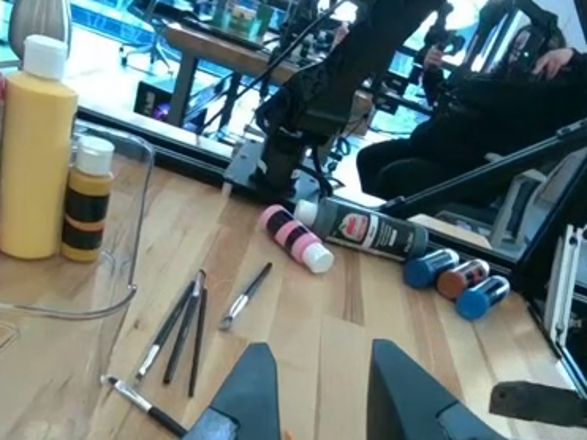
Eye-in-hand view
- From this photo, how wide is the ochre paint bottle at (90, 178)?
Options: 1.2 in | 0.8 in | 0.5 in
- 1.2 in
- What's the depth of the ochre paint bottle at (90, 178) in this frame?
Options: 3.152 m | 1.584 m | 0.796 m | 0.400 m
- 0.400 m
